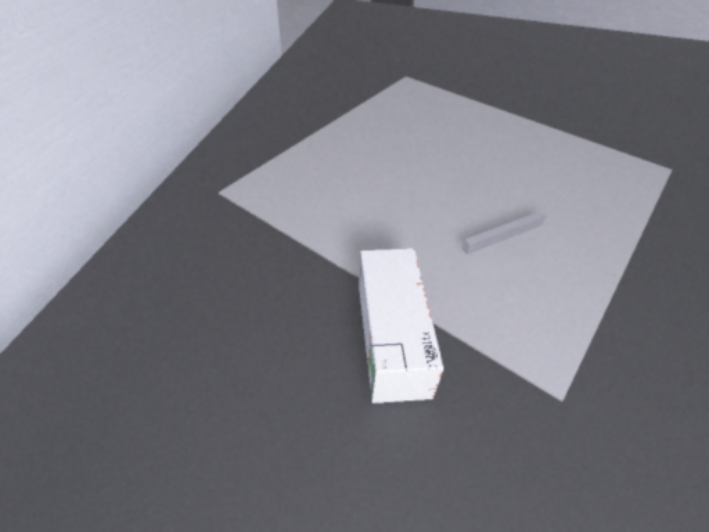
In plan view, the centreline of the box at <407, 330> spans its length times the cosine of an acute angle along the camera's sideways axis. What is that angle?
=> Roughly 85°
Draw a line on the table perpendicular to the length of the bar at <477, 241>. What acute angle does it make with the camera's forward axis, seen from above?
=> Roughly 27°
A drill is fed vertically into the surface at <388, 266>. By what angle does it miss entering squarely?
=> Roughly 0°
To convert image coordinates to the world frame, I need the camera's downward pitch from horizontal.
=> Roughly 48°
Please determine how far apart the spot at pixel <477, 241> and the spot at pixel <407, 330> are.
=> Roughly 14.8 cm
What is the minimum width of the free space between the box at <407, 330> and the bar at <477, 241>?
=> Roughly 7.0 cm
